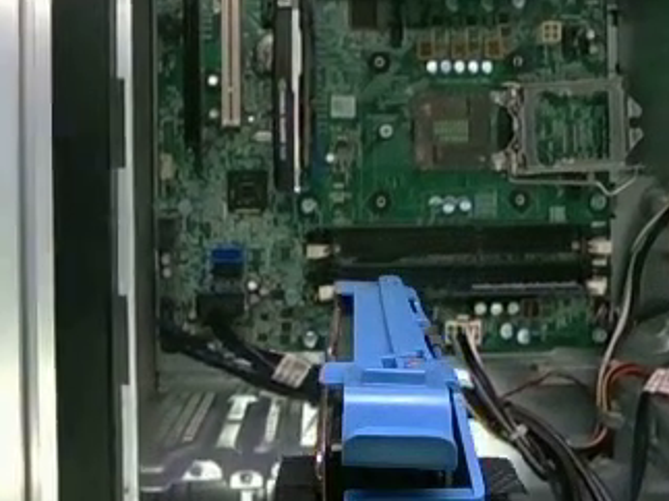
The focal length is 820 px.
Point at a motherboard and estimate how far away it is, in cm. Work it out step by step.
Location: (394, 106)
Opposite edges: (158, 125), (624, 125)
Apparent size = 624 - 158 = 466 px
Real size ≈ 24.7 cm
Distance from the camera = focal length × real size / apparent size = 820 × 24.7 / 466 = 43.5 cm
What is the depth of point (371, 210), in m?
0.44
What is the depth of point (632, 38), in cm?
43.2
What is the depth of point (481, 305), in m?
0.43
